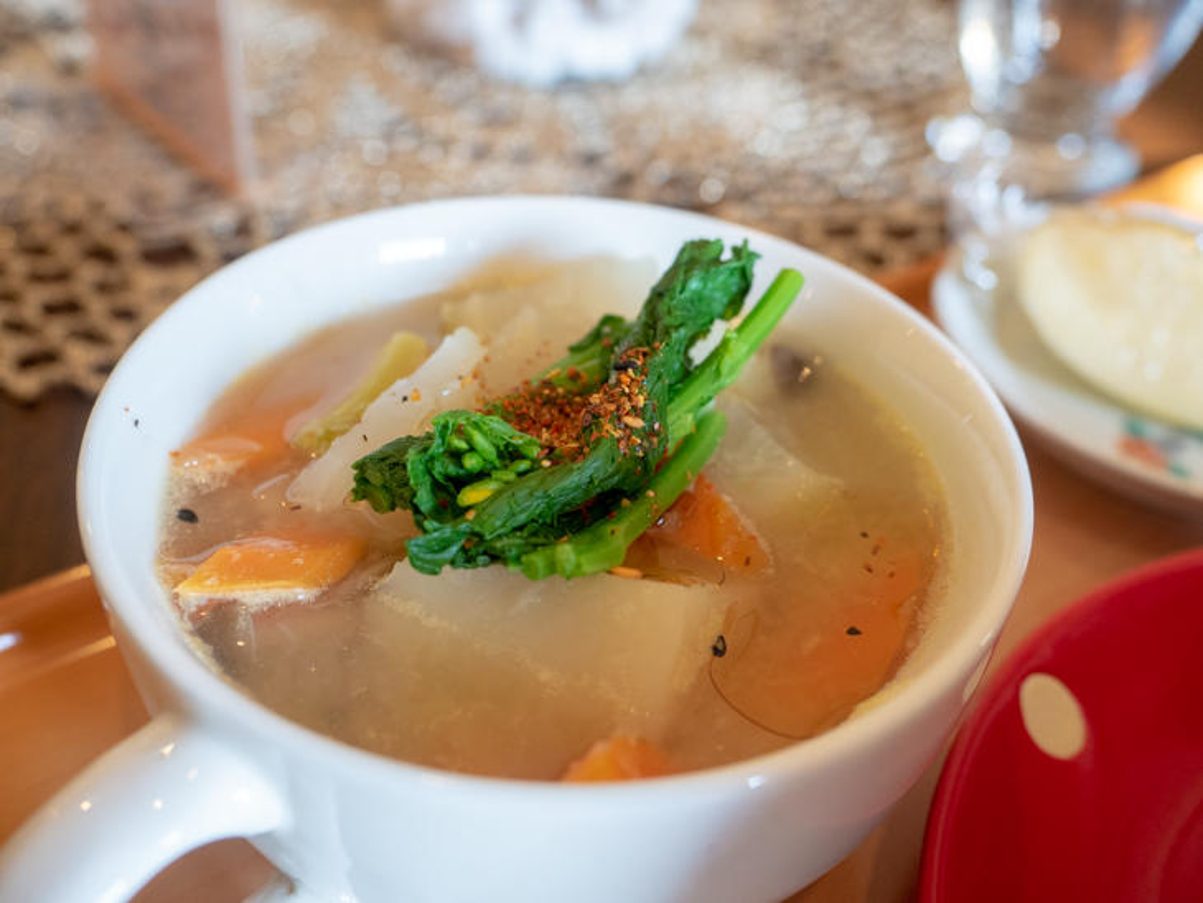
> Tell me the distance between the camera and the green stem seen at column 631, row 516. (in cm)
Somewhere near 19 centimetres.
> How far from the green stem seen at column 631, row 516 is the green leafy vegetable seen at column 587, row 432, in cm?
Straight line: 1 centimetre.
